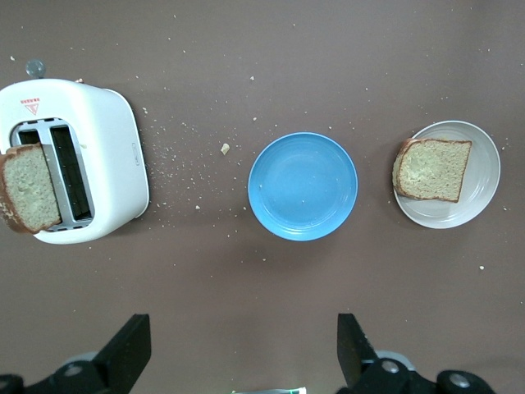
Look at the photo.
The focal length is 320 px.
How far is the toaster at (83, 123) from the fingertips, broken down into sideways, up-down and forward-back? A rough figure will do.
Answer:
227 millimetres left, 140 millimetres up, 258 millimetres forward
